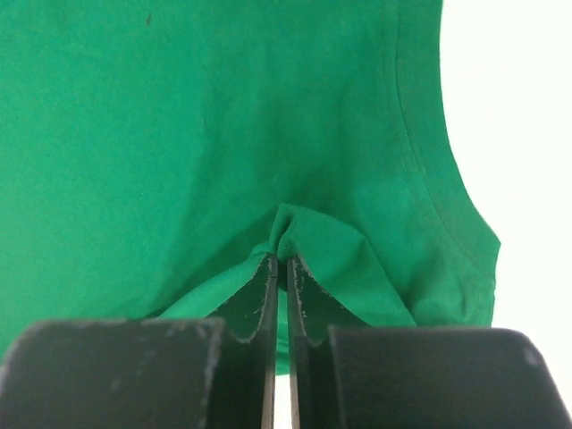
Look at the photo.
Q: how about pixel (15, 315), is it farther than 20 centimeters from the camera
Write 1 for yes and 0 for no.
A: 1
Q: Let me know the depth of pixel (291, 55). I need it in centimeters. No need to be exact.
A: ~18 centimeters
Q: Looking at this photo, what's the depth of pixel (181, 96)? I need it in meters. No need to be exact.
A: ~0.20 meters
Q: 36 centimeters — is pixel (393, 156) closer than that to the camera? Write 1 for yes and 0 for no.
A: 1
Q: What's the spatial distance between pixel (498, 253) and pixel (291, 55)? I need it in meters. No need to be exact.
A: ~0.15 meters
